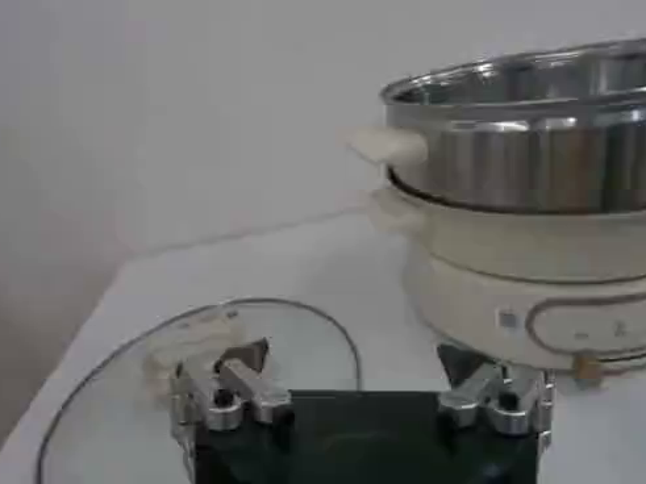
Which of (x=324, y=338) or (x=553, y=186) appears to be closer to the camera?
(x=553, y=186)

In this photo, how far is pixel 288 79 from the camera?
0.627 meters

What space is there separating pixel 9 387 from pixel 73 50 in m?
0.638

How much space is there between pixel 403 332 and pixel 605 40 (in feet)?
1.811

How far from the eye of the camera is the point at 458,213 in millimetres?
314

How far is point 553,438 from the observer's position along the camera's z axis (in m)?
0.301

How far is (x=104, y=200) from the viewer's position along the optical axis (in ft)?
2.246

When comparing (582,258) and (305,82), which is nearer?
(582,258)

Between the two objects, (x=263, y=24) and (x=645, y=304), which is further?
(x=263, y=24)

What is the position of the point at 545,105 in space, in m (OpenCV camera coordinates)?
(0.131, -0.080, 0.250)

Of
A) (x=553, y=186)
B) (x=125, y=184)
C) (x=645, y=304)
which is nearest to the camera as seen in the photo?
(x=553, y=186)

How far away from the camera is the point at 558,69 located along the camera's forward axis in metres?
0.462

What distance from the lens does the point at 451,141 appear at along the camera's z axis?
290mm

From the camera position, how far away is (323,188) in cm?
70.3

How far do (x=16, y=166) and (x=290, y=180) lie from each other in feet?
1.333

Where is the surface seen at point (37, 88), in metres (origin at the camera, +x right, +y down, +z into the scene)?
(-0.396, -0.213, 0.608)

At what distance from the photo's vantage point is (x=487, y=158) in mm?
278

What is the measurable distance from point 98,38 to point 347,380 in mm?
551

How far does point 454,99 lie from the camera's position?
18.76 inches

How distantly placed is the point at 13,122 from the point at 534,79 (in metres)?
0.692

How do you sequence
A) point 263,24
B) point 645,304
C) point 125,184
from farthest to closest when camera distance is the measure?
1. point 125,184
2. point 263,24
3. point 645,304

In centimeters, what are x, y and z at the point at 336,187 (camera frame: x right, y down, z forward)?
(2.2, -8.8, 70.3)

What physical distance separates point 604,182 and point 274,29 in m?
0.488
